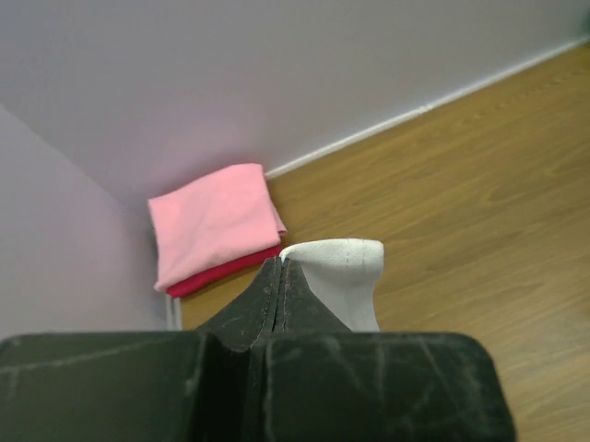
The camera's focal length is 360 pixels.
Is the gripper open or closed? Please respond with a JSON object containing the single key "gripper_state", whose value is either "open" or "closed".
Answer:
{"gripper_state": "closed"}
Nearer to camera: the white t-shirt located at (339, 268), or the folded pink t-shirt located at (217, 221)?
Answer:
The closer one is the white t-shirt.
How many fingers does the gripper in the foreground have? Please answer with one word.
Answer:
Two
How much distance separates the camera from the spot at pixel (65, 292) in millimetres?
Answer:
461 mm or so.
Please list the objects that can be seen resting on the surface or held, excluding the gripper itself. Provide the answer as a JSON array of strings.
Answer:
["folded pink cloth", "folded red cloth", "white cloth"]
